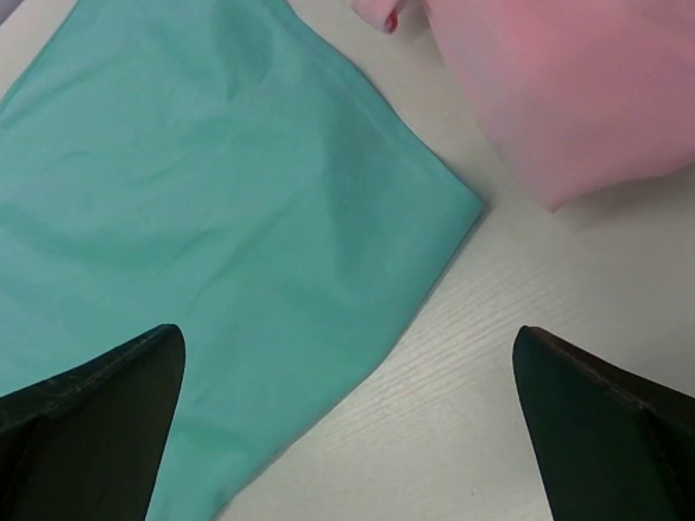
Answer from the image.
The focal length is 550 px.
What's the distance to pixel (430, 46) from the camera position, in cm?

approximately 34 centimetres

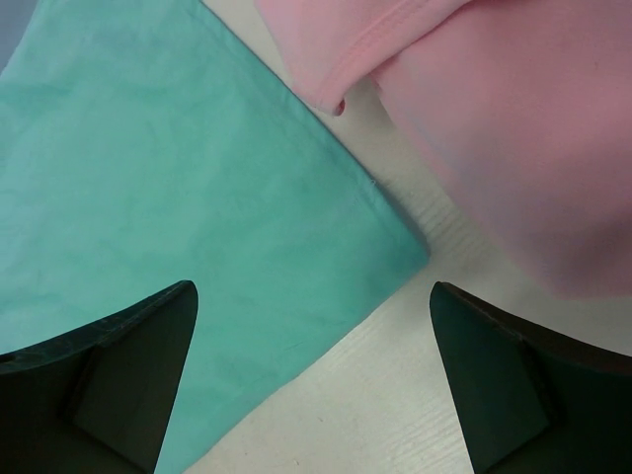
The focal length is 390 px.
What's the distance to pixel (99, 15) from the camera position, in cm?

approximately 36 centimetres

